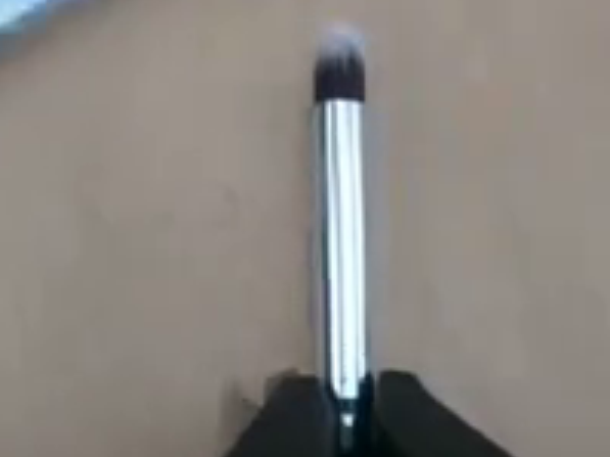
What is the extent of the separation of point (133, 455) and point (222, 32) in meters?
0.055

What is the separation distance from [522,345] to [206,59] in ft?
0.176

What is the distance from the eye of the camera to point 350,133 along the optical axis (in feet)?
0.413

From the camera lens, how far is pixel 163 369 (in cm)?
11.4

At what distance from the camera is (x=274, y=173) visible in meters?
0.124

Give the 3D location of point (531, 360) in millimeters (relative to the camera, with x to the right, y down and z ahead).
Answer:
(27, 16, 122)

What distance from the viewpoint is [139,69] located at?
126 mm

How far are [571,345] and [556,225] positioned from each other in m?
0.016

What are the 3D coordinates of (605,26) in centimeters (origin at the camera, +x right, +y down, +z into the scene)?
(4.1, -2.8, 13.9)

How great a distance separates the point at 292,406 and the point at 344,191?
0.038 meters

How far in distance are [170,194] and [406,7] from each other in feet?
0.138

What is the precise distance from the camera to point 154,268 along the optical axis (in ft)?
0.386

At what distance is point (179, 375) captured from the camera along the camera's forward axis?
11.4 centimetres

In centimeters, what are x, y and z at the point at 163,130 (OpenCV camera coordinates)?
(-1.8, -1.2, 12.3)

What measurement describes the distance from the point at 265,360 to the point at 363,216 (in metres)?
0.022

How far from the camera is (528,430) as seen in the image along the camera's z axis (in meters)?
0.119

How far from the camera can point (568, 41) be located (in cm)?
13.8

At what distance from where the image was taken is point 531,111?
0.133 m
